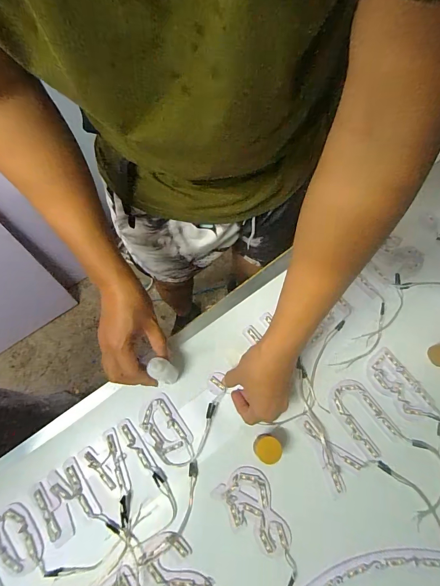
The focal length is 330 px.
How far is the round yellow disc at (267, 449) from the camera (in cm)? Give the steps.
Edges: (267, 434), (268, 465)
True span: about 4.2 cm
Span in pixels = sqrt((268 - 267)^2 + (465 - 434)^2) = 31 px
Depth = focal length * true span / span in pixels = 330 * 4.2 / 31 = 44.7 cm
